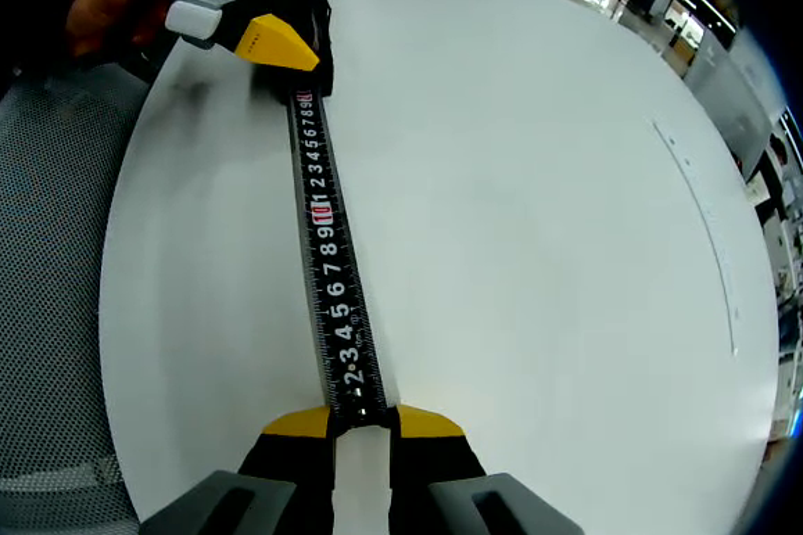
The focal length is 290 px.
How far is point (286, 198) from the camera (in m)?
0.162
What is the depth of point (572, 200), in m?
0.160
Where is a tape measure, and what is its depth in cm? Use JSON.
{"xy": [343, 337], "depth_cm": 12.0}
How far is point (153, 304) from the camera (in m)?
0.144
